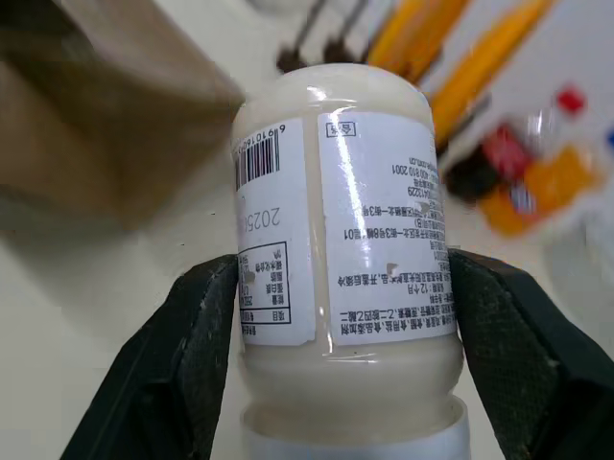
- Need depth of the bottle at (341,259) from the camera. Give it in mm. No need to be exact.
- 80 millimeters.
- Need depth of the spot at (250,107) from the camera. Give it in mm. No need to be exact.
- 99 millimeters.
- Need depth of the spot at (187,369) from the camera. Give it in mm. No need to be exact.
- 64 millimeters.
